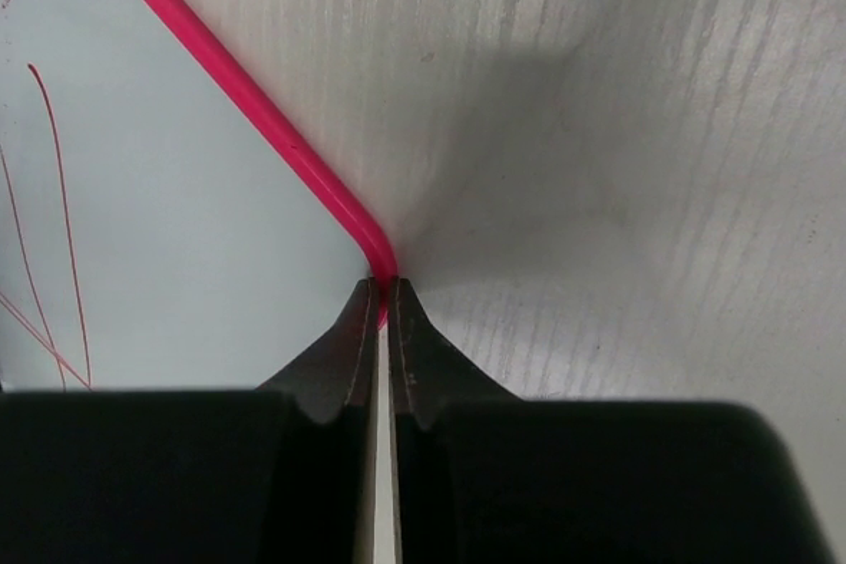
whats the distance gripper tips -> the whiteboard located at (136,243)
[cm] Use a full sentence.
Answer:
Measured at the fingertips, my distance to the whiteboard is 8.4 centimeters.
